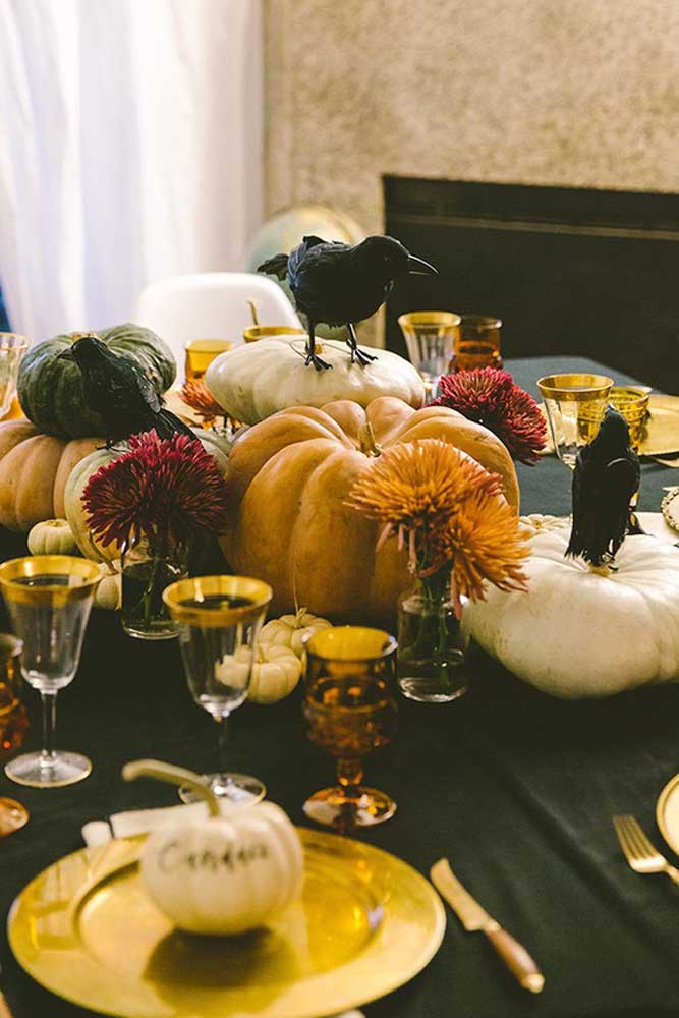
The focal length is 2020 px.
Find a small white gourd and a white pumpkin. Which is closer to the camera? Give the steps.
Small white gourd: at (220, 860), depth ≈ 132.8 cm
White pumpkin: at (302, 384), depth ≈ 202.1 cm
Compare the depths: 132.8 < 202.1
Closer to the camera: small white gourd
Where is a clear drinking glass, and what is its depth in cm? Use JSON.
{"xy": [220, 658], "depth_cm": 149.1}
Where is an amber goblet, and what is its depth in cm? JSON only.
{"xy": [350, 718], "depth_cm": 151.2}
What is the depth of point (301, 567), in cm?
182.8
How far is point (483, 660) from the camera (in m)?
1.814
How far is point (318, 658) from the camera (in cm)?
152.2
